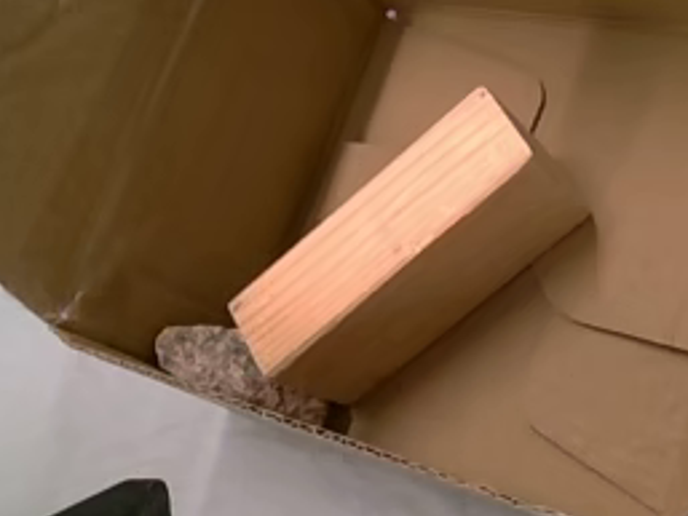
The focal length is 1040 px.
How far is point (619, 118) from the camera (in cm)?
40.2
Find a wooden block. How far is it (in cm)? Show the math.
Location: (472, 201)
Edge pixels: (266, 374), (535, 149)
Size in pixels = √((535 - 266)² + (374 - 149)²) = 351 px
Real size ≈ 12.1 cm
Distance = focal length · real size / size in pixels = 1040 · 12.1 / 351 = 35.9 cm
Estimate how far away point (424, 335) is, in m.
0.401
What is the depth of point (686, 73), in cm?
39.4
